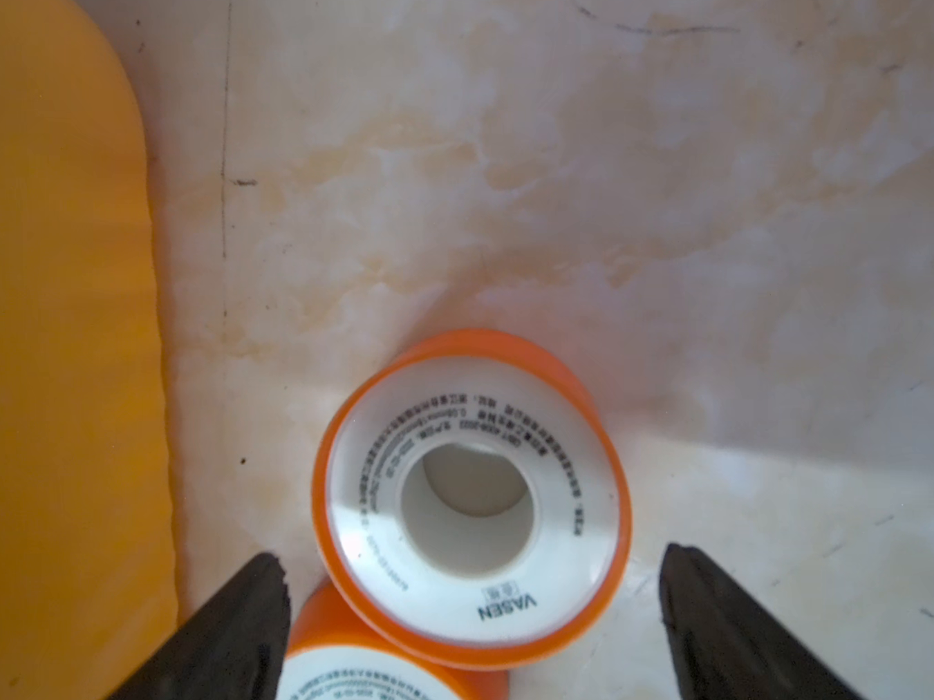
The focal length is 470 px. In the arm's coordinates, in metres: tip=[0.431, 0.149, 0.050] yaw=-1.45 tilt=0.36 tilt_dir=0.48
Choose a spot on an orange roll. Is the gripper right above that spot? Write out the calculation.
Orange roll: pixel (472, 498)
Spot straight below the gripper: (496, 492)
Gap right in the image ≈ -0.006 m
Gap up in the image ≈ -0.002 m
Image right, in the arm's axes = (cos(yaw), sin(yaw)) = (cos(-1.45), sin(-1.45)) = (0.121, -0.993)
Image up, in the arm's axes = (-sin(yaw), cos(yaw)) = (0.993, 0.121)
Move = gap right · image right + gap up · image up = -0.006 · (0.121, -0.993) + (-0.002) · (0.993, 0.121) = (-0.003, 0.006) m
New position = tip + move = (0.431, 0.149) + (-0.003, 0.006) = (0.428, 0.155) m
Distance to move = √((-0.003)² + 0.006²) = 0.007 m
Lined up (within 0.02 m)? 0.007 < 0.02, so yes
